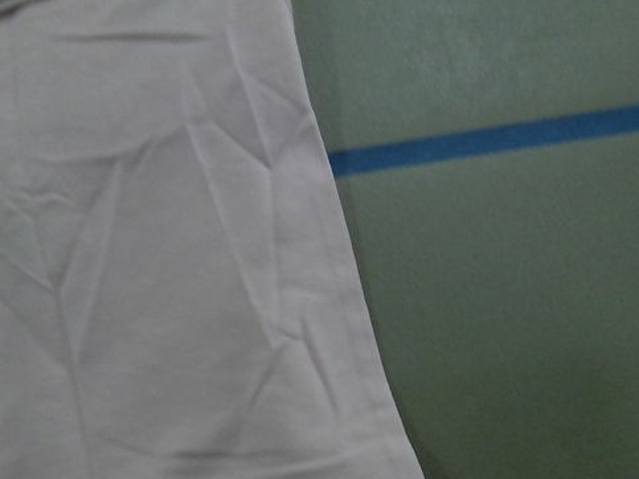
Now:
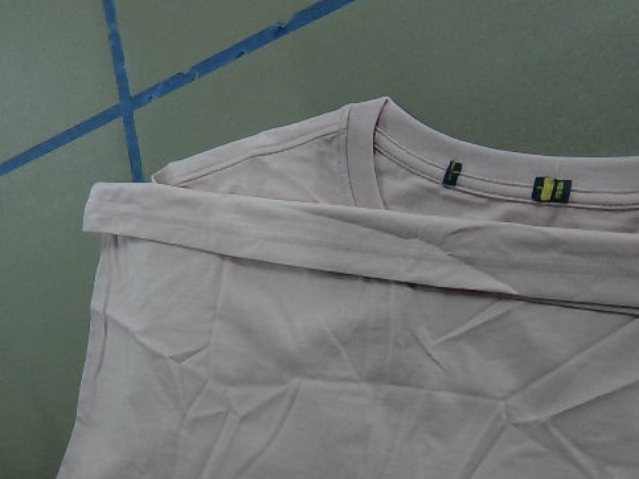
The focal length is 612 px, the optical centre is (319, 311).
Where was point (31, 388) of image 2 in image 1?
out of view
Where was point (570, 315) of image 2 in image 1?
out of view
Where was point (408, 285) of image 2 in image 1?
out of view
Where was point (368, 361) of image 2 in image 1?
out of view
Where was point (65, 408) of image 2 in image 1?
out of view
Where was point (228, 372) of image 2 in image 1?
out of view
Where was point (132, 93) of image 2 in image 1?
out of view
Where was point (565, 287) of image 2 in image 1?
out of view
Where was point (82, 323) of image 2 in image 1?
out of view
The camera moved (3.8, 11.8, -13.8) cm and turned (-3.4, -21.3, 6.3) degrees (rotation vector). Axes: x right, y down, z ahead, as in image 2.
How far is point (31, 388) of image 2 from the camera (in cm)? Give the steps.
In image 1: out of view, so can't triangulate
Depth ≈ 46.1 cm
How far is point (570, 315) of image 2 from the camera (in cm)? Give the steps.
In image 1: out of view, so can't triangulate
Depth ≈ 29.7 cm
